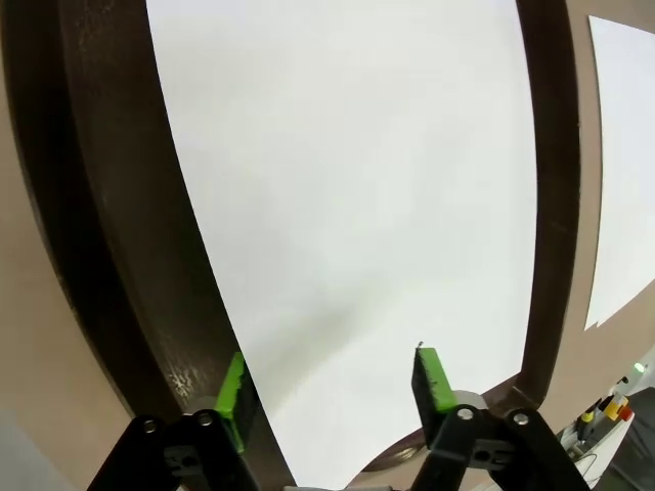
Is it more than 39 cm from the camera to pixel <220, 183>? no
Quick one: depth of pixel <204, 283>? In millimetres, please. 173 mm
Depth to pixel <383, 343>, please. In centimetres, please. 21.2 cm
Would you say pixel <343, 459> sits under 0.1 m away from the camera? no
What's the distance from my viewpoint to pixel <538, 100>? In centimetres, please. 18.9 cm
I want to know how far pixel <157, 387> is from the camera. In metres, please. 0.178 m
